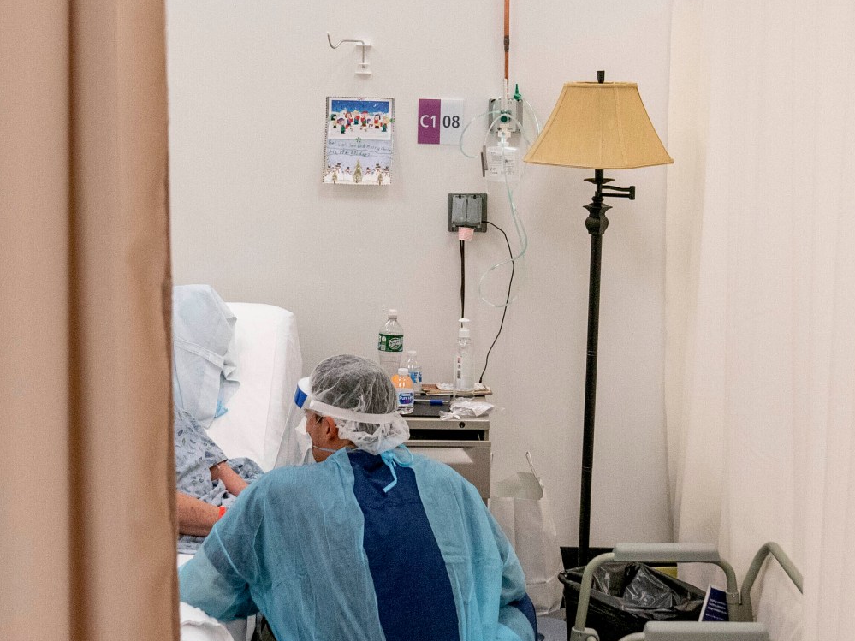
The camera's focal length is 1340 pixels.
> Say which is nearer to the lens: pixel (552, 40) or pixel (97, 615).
Pixel (97, 615)
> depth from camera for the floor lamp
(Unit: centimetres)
Around 324 centimetres
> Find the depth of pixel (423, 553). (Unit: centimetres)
Around 233 centimetres
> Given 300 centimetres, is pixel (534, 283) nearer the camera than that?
No
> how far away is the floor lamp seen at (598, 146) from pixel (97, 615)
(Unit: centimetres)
Around 207 centimetres
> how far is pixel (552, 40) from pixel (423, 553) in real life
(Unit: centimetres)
Around 176 centimetres
